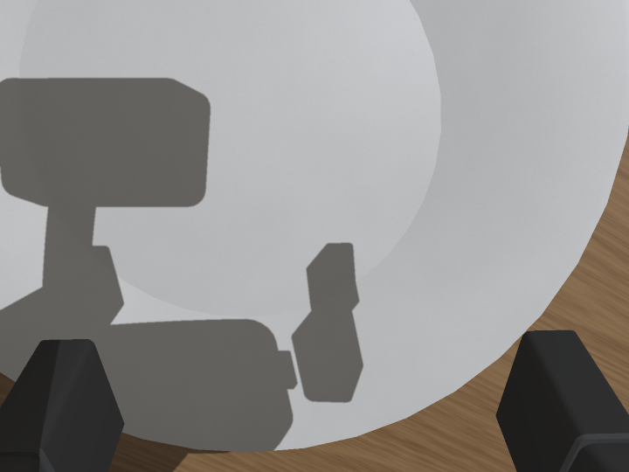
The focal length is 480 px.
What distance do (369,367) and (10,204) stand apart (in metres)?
0.138

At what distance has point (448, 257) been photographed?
167 millimetres

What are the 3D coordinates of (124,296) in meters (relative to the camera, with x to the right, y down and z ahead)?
(-0.070, 0.022, 0.178)

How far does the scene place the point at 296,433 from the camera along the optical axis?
184 millimetres

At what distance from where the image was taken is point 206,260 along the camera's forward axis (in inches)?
6.86

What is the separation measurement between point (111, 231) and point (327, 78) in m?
0.092

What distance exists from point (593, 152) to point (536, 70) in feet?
0.099

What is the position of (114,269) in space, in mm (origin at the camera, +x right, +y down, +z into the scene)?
(-73, 12, 176)

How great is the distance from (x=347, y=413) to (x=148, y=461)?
0.324 ft

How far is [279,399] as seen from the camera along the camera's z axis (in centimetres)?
18.4

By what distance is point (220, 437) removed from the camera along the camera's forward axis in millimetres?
185

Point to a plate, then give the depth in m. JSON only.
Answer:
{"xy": [297, 198], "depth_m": 0.165}

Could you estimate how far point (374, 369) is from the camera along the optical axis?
17.9 centimetres

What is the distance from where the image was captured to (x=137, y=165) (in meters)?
0.162

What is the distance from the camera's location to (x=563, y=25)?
134 millimetres

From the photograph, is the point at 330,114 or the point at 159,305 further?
the point at 159,305

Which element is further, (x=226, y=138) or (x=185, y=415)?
(x=185, y=415)
